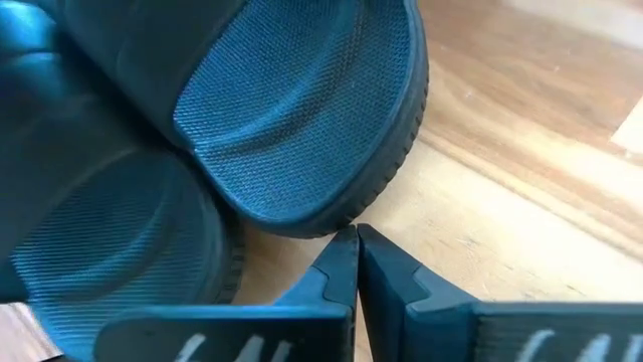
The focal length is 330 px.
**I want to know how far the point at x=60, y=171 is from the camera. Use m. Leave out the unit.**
0.115

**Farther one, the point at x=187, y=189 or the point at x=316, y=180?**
point at x=187, y=189

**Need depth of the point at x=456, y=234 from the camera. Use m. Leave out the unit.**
0.120

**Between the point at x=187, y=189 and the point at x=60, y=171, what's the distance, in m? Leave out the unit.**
0.045

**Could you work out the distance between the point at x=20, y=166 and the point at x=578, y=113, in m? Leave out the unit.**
0.196

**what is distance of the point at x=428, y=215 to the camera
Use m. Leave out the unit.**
0.124

